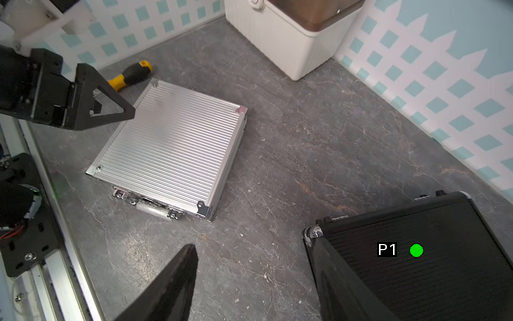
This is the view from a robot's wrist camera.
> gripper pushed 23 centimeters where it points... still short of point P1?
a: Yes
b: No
b
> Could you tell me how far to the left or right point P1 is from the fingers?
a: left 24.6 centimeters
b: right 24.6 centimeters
b
